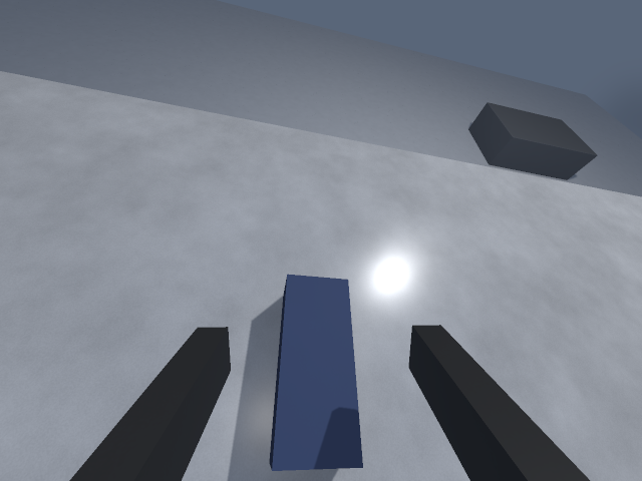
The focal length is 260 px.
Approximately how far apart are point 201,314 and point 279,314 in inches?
1.91

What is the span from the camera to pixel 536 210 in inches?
11.81

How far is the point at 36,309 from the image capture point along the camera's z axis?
14.6 cm

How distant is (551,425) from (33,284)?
12.98 inches

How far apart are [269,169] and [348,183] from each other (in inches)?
3.16

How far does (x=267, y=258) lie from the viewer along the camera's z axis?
0.194 metres

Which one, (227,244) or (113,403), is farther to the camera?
(227,244)

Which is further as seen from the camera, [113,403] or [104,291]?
[104,291]

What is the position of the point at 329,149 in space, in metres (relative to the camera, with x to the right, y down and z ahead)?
(0.010, -0.103, 0.291)

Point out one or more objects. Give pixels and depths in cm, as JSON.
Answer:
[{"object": "block", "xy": [316, 379], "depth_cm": 12.5}]

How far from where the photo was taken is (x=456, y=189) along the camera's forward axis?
0.964 ft

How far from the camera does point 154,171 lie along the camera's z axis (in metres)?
0.222

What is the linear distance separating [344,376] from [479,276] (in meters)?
0.164

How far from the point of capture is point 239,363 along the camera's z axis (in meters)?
0.150

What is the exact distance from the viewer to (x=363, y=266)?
0.679 feet

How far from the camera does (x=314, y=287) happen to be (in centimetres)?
15.3

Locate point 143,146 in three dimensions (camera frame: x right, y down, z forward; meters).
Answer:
(-0.163, -0.086, 0.237)

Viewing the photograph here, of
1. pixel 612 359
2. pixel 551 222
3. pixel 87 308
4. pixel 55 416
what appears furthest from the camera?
pixel 551 222
